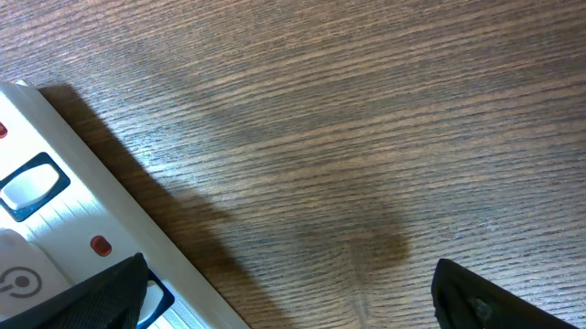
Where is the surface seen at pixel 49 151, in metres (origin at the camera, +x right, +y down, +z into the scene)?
(-0.080, -0.004, 0.099)

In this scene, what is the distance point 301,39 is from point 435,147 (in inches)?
2.39

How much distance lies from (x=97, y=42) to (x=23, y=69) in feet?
0.110

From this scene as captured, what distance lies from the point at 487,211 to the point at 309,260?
0.065 meters

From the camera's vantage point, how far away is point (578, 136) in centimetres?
9.9

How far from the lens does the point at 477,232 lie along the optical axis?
0.104 metres

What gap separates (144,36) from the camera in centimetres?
11.2

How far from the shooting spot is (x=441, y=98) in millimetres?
102

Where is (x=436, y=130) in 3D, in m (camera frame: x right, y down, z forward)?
(0.051, -0.012, 0.103)

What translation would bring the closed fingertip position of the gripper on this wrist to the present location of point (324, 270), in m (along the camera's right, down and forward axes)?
(0.013, 0.005, 0.015)

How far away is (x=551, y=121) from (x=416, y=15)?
0.191 feet

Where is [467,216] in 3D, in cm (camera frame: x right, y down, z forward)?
(6.2, 1.8, 10.4)

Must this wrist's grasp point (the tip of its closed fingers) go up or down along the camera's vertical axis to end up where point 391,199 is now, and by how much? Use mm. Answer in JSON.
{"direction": "up", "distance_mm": 22}

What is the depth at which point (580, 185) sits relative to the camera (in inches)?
3.92

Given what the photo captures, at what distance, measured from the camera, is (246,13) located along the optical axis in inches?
4.23

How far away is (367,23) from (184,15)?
0.220ft

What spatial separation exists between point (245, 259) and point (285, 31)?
0.085 m

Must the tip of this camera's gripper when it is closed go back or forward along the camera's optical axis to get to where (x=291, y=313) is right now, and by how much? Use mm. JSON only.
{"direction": "forward", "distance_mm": 17}

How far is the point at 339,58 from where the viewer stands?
105mm

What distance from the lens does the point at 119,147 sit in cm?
11.5

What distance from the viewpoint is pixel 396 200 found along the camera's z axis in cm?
10.6

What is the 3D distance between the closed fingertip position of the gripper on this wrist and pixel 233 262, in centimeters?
2.8
